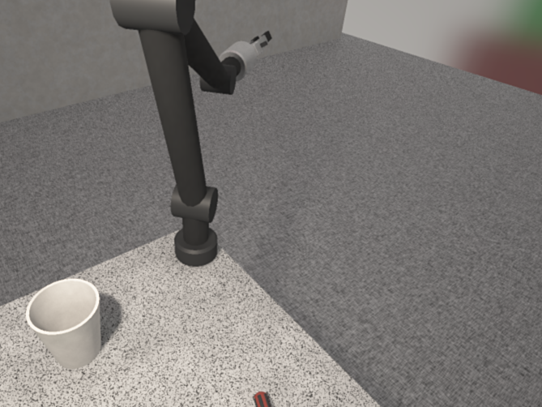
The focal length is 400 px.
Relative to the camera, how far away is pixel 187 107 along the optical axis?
1.363 feet

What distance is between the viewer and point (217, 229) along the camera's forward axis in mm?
2106

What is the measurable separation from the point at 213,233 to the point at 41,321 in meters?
0.269

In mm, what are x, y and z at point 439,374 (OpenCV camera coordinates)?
(631, 644, 1577)

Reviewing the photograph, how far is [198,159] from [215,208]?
122 millimetres

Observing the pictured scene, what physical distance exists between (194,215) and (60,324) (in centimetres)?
22.1

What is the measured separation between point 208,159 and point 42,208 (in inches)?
41.52

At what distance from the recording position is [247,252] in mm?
1988

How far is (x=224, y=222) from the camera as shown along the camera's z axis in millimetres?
2153

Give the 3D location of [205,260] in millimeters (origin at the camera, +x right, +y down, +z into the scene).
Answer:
(-102, 88, 611)

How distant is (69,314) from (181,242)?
186 mm

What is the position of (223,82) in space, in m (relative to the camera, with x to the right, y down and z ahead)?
(-0.084, -0.210, 0.690)

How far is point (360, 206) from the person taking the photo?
238.8 centimetres

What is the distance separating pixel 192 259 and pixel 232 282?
0.229 feet

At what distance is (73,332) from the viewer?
0.413 meters

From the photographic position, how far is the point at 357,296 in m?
1.840

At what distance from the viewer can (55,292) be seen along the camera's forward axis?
1.505 feet

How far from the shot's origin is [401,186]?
2.601 meters
